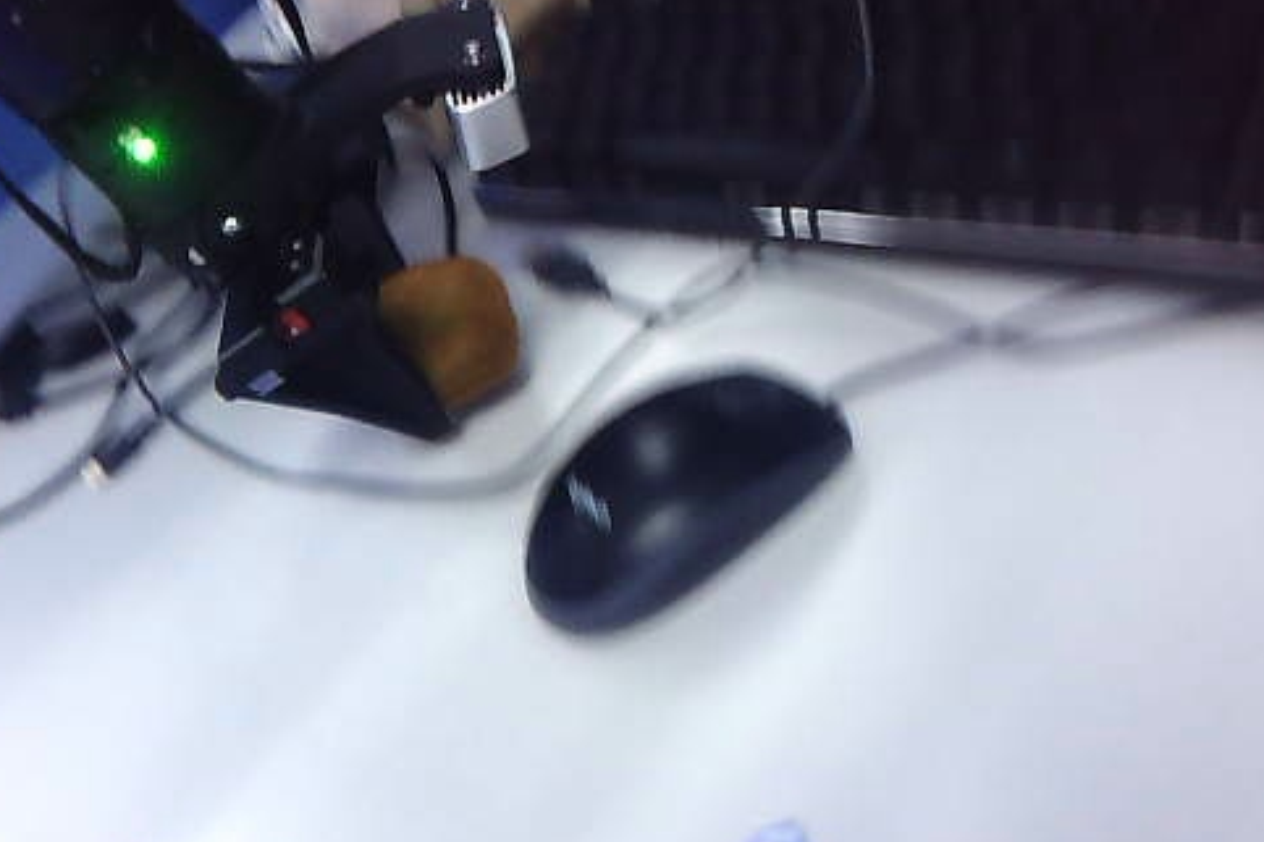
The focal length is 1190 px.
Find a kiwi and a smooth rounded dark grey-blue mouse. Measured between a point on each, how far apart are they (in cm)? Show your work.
Kiwi: at (449, 323), depth ≈ 41.1 cm
Smooth rounded dark grey-blue mouse: at (691, 499), depth ≈ 33.9 cm
Gap in the image plane ≈ 9.4 cm
Depth gap = 41.1 - 33.9 = 7.2 cm
Straight-line distance = √(gap in the image plane² + depth gap²) = √(9.4² + 7.2²) = 11.8 cm
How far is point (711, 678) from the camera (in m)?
0.335
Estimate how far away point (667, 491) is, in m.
0.341
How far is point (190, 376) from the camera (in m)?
0.517
